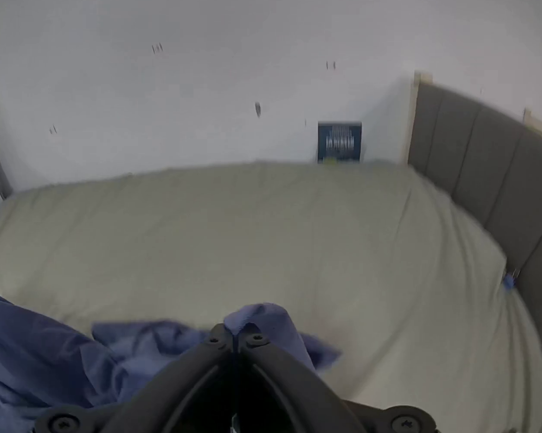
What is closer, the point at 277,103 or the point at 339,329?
the point at 339,329

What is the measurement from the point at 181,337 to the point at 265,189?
1.596 feet

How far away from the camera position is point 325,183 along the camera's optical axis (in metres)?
0.725

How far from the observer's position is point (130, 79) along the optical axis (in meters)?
0.739

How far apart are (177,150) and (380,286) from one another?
86.7cm

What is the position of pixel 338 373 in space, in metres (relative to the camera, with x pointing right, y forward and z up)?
(0.102, 0.295, -0.218)

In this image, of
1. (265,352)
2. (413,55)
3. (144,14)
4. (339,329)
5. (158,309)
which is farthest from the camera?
(413,55)

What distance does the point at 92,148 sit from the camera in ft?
2.897

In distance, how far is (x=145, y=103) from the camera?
80.3cm

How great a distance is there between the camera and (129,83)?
74.8 centimetres

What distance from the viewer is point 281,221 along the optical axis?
0.578m

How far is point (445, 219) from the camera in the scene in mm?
519

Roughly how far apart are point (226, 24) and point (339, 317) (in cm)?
90.3

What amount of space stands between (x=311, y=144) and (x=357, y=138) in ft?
0.623

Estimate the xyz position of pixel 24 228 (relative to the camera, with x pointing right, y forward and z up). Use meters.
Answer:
(-0.888, 0.581, -0.040)

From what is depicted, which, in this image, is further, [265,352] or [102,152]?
[102,152]

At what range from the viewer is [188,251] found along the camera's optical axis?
0.504 m

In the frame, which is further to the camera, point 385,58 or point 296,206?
point 385,58

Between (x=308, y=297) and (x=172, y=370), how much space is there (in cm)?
36.3

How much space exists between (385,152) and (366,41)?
45.0cm

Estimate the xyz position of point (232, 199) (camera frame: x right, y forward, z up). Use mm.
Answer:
(-106, 670, 46)

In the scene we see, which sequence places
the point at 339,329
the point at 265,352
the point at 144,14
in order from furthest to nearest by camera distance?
the point at 144,14 → the point at 339,329 → the point at 265,352

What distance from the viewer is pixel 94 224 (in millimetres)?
599
